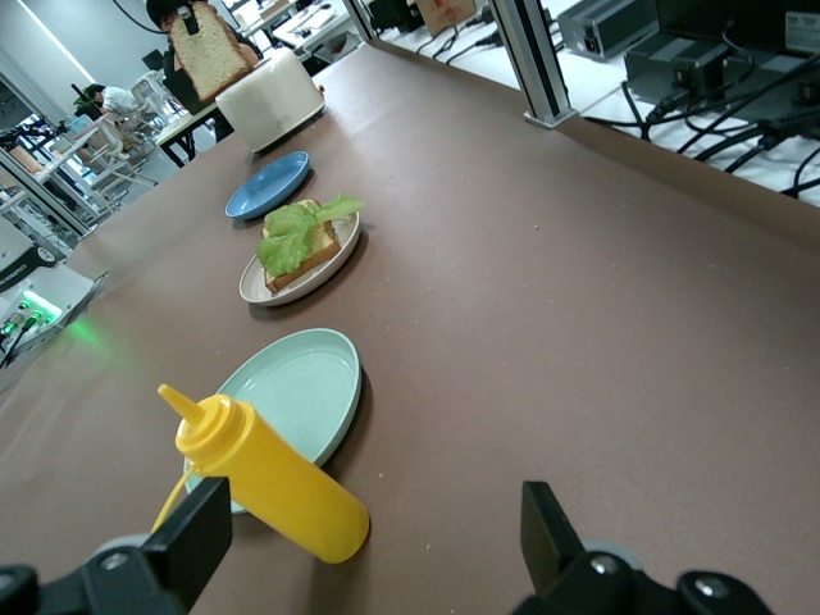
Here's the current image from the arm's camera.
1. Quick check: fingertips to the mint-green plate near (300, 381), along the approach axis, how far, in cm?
34.1 cm
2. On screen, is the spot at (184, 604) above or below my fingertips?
below
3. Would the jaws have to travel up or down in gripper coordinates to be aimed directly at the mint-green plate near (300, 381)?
down
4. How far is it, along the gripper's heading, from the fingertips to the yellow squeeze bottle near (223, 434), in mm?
103 mm
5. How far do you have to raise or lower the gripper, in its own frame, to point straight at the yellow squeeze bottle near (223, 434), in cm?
down 2.0 cm
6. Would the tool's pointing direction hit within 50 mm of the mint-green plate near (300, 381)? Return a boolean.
false
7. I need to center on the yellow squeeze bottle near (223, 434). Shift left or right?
left
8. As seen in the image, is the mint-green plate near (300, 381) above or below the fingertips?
above
